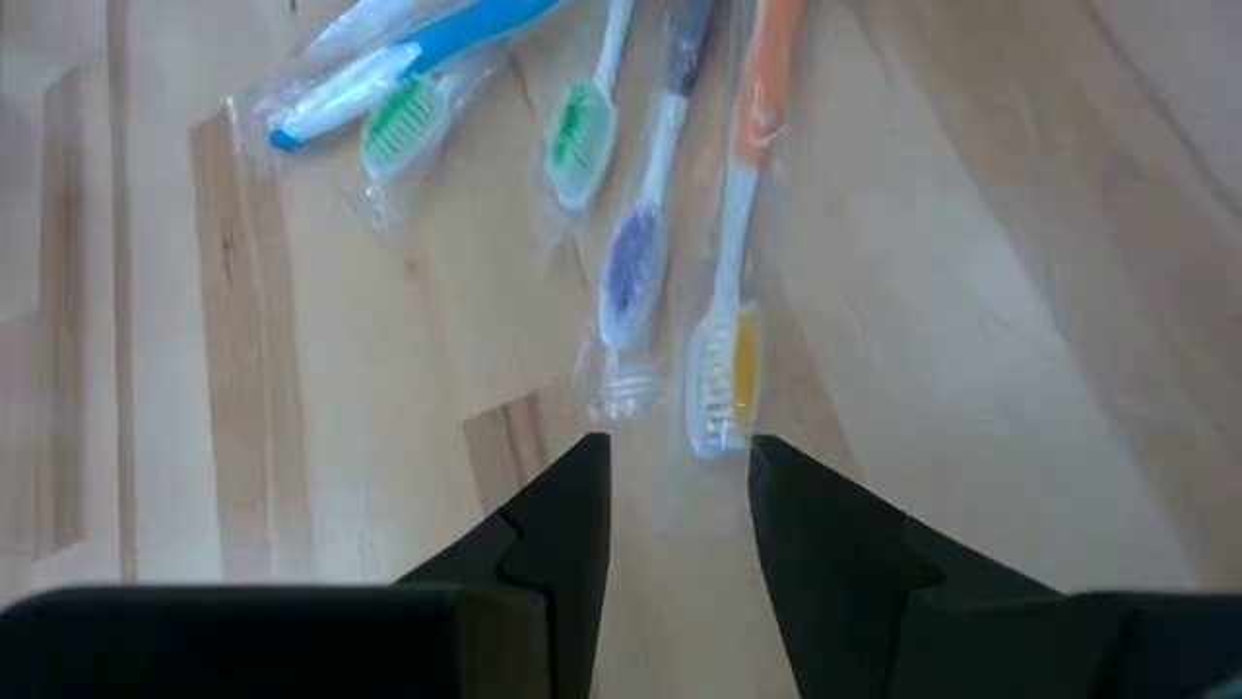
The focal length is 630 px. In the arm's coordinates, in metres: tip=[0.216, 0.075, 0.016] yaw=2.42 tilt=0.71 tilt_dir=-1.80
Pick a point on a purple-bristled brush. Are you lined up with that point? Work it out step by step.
Purple-bristled brush: pixel (631, 284)
Going straight down, the gripper lands at: (724, 471)
Error right in the picture ≈ -0.015 m
Error up in the picture ≈ 0.039 m
Picture right, in the arm's axes = (cos(yaw), sin(yaw)) = (cos(2.42), sin(2.42)) = (-0.751, 0.661)
Picture up, in the arm's axes = (-sin(yaw), cos(yaw)) = (-0.661, -0.751)
Move = error right · picture right + error up · picture up = -0.015 · (-0.751, 0.661) + 0.039 · (-0.661, -0.751) = (-0.015, -0.039) m
Goal = tip + move = (0.216, 0.075) + (-0.015, -0.039) = (0.201, 0.036) m
Length of the move = √((-0.015)² + (-0.039)²) = 0.042 m
Lined up (within 0.02 m)? 0.042 ≥ 0.02, so no
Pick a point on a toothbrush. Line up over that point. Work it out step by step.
Toothbrush: pixel (722, 350)
Going straight down, the gripper lands at: (724, 471)
Error right in the picture ≈ 0.001 m
Error up in the picture ≈ 0.026 m
Picture right, in the arm's axes = (cos(yaw), sin(yaw)) = (cos(2.42), sin(2.42)) = (-0.751, 0.661)
Picture up, in the arm's axes = (-sin(yaw), cos(yaw)) = (-0.661, -0.751)
Move = error right · picture right + error up · picture up = 0.001 · (-0.751, 0.661) + 0.026 · (-0.661, -0.751) = (-0.018, -0.019) m
Goal = tip + move = (0.216, 0.075) + (-0.018, -0.019) = (0.198, 0.056) m
Length of the move = √((-0.018)² + (-0.019)²) = 0.026 m
Lined up before the move (within 0.02 m)? 0.026 ≥ 0.02, so no
